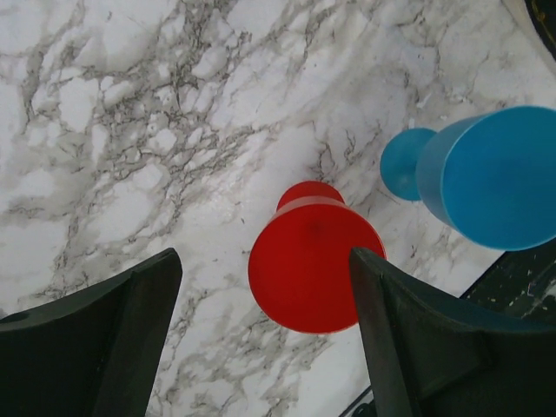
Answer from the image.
Operator: What's the depth of point x=183, y=347 in this frame? Give it in cm. Leave out the unit.
Robot: 40.6
Operator: If you measured from the camera, would point x=256, y=76 or point x=30, y=302 be closer?
Robot: point x=256, y=76
Operator: Distance of point x=113, y=287 from the lens? Give it in cm. Leave out the unit.
Robot: 9.6
Operator: From the camera, how far is point x=95, y=35? Give it in cm. Leave out the unit.
Robot: 33.8
